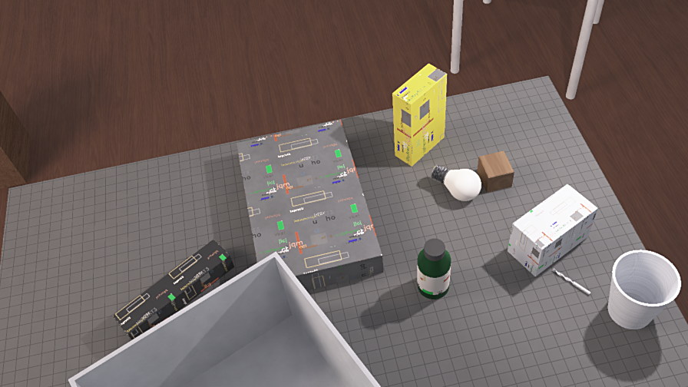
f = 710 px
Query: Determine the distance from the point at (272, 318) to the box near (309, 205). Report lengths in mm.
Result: Around 197 millimeters.
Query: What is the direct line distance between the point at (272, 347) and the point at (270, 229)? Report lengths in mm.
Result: Around 184 millimeters, point to point.
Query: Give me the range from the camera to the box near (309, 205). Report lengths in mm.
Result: 1139 millimeters from the camera.
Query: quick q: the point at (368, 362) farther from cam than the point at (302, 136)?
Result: No
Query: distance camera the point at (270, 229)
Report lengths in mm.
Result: 1117 millimeters.
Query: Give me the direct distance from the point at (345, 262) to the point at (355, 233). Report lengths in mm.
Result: Roughly 55 millimeters.
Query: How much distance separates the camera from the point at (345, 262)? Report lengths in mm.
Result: 1069 millimeters from the camera.
